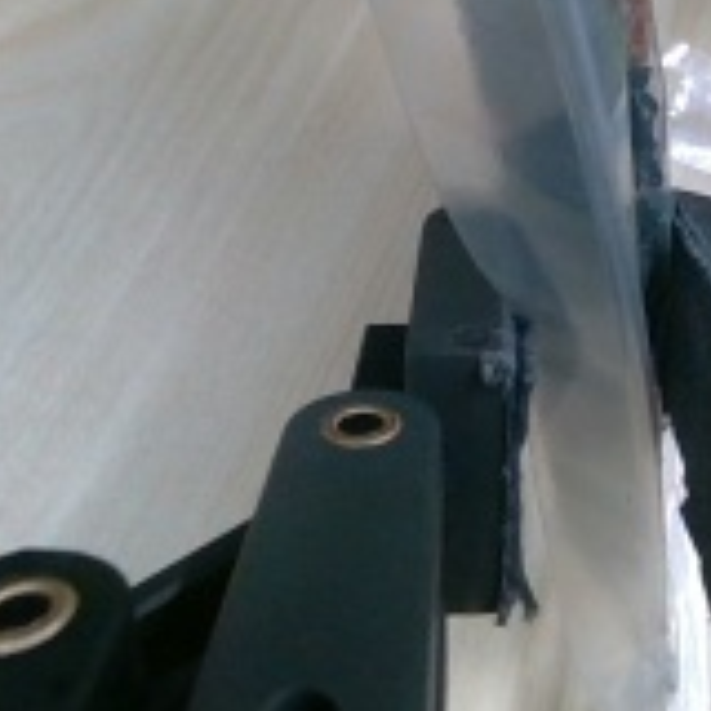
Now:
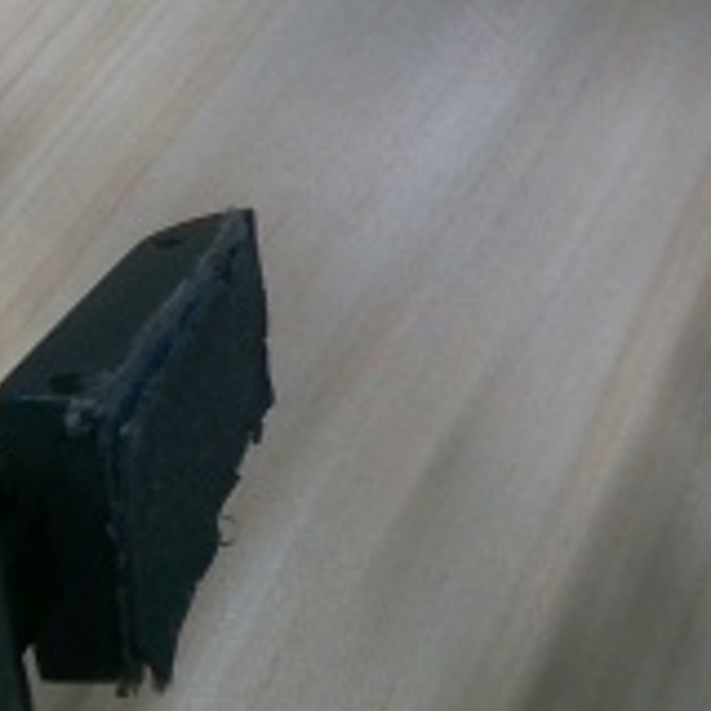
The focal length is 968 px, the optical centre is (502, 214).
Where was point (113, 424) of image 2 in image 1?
on the gripper
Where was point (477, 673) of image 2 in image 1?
out of view
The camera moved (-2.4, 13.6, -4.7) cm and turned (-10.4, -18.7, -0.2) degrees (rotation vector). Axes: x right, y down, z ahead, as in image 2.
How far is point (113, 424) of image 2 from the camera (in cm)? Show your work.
Match in image 1: it moves with the camera, so can't triangulate
Depth by eye ≈ 6.5 cm
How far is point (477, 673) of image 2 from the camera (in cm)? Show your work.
Match in image 1: out of view, so can't triangulate
Depth by eye ≈ 12.7 cm
